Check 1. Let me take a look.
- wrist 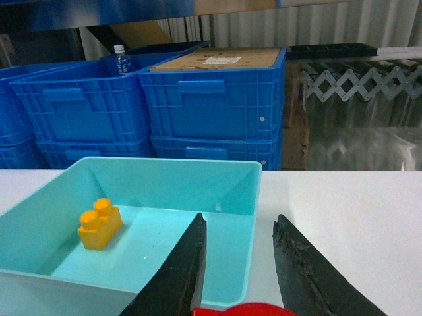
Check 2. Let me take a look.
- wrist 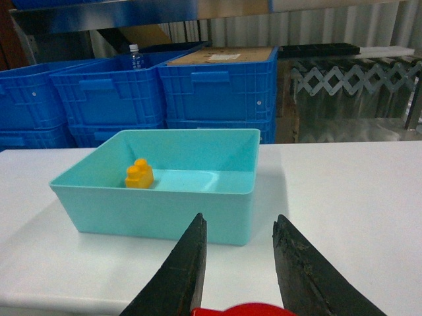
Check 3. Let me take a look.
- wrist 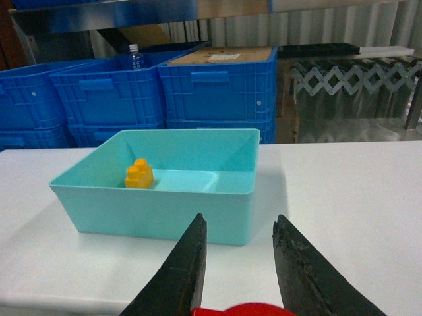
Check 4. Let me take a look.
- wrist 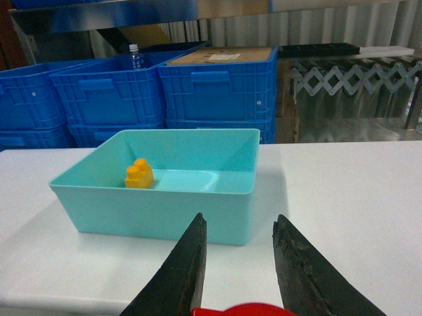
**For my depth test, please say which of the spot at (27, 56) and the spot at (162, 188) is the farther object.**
spot at (27, 56)

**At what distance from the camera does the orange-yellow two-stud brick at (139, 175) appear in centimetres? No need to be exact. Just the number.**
51

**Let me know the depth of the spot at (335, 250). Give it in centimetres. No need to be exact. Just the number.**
37

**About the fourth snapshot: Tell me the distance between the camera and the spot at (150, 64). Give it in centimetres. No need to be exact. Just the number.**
104

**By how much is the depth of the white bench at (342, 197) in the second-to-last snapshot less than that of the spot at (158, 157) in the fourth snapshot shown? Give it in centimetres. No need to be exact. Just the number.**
12

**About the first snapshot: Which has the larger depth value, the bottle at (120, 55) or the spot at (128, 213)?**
bottle at (120, 55)

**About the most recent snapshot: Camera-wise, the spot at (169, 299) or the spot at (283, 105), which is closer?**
spot at (169, 299)

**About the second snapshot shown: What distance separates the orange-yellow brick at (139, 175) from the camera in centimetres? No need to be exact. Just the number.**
51

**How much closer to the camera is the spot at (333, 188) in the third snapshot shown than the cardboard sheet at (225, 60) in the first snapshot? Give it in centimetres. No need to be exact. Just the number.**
17

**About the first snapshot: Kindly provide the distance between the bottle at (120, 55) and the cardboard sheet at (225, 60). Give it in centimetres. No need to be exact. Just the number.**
39

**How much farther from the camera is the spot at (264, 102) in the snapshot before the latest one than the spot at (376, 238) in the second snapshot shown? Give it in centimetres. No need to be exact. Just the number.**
31

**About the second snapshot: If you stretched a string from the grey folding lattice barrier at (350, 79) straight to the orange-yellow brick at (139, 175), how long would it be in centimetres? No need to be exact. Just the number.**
125

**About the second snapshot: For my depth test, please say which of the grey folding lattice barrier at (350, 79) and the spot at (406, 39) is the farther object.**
spot at (406, 39)

